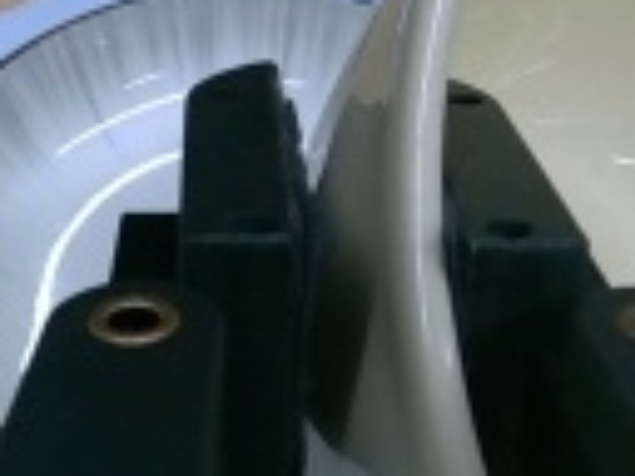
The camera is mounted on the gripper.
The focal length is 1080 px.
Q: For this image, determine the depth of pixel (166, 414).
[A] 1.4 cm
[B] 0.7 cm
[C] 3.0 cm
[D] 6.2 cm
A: [D]
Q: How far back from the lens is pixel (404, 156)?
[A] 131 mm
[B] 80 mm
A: [B]
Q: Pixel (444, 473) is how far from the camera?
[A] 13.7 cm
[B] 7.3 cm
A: [B]
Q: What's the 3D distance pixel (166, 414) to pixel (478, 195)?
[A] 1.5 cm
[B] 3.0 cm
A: [B]
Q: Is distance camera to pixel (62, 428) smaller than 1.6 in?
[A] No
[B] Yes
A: [A]
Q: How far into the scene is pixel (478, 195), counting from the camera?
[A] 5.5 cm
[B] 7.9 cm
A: [B]
